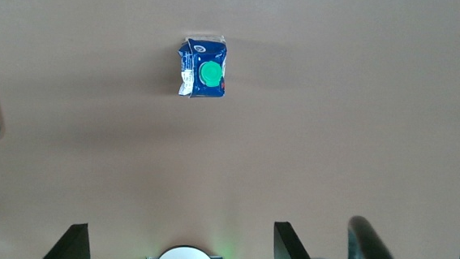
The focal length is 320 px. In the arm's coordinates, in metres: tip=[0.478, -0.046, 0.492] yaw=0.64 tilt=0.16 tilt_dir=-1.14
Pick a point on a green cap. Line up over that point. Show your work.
Green cap: pixel (210, 71)
Going straight down, the gripper lands at: (199, 97)
Error right in the image ≈ 0.016 m
Error up in the image ≈ 0.038 m
Image right, in the arm's axes = (cos(yaw), sin(yaw)) = (cos(0.64), sin(0.64)) = (0.802, 0.597)
Image up, in the arm's axes = (-sin(yaw), cos(yaw)) = (-0.597, 0.802)
Move = error right * image right + error up * image up = 0.016 * (0.802, 0.597) + 0.038 * (-0.597, 0.802) = (-0.010, 0.040) m
Goal = tip + move = (0.478, -0.046) + (-0.010, 0.040) = (0.468, -0.006) m
Distance to move = sqrt((-0.010)^2 + 0.040^2) = 0.041 m
Lined up before moving (within 0.02 m)? 0.041 >= 0.02, so no
